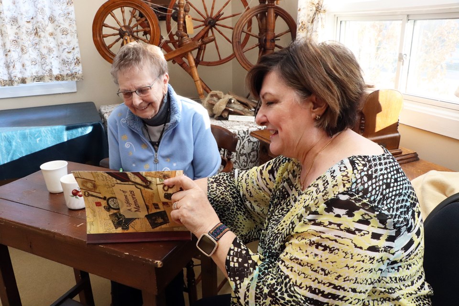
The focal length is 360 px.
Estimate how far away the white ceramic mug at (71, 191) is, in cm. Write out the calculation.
Endpoints: (67, 174), (76, 209)
Physical size ≈ 12.2 cm
Size in pixels = √((76 − 67)² + (209 − 174)²) = 36 px
Depth = focal length × physical size ÷ size in pixels = 360 × 12.2 ÷ 36 = 122.0 cm
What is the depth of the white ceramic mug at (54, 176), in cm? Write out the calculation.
Endpoints: (53, 160), (53, 193)
Physical size ≈ 11.9 cm
Size in pixels = 193 − 160 = 33 px
Depth = focal length × physical size ÷ size in pixels = 360 × 11.9 ÷ 33 = 129.8 cm
